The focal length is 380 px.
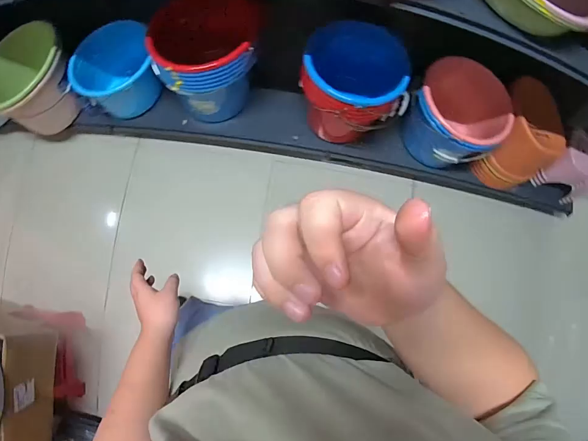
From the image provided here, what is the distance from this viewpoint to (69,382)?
49.98 inches

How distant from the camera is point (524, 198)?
5.338ft

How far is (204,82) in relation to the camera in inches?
43.30

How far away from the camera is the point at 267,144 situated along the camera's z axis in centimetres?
151.5

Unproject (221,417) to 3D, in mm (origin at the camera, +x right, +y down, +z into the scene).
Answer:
(-61, 160, 276)

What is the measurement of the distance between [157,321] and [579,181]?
5.785ft

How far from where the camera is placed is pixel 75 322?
1263 millimetres

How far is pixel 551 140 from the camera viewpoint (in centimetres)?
121.8

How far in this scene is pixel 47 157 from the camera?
1.445 meters

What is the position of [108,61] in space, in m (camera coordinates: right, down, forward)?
(-0.701, -0.620, 1.219)

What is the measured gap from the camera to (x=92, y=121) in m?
1.461

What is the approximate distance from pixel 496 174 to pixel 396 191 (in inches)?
17.98

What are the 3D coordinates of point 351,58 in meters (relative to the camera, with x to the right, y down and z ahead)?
(0.204, -0.597, 1.281)

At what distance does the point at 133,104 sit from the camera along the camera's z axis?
1.435 m
